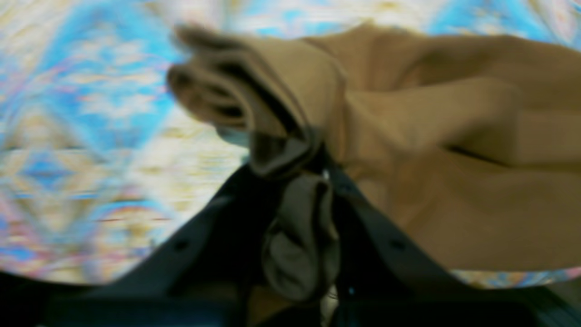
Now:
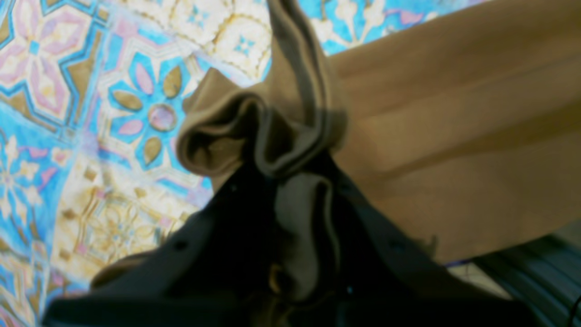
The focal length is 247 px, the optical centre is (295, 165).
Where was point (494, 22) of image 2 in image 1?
out of view
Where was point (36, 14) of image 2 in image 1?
out of view
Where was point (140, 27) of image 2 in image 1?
out of view
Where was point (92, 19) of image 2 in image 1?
out of view
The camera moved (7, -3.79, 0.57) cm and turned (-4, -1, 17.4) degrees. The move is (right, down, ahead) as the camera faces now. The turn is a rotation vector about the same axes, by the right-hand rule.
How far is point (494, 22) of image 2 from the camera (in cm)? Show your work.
Same point in image 1: out of view, so can't triangulate
Depth ≈ 12.3 cm
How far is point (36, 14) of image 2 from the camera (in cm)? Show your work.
Same point in image 1: out of view, so can't triangulate
Depth ≈ 14.0 cm
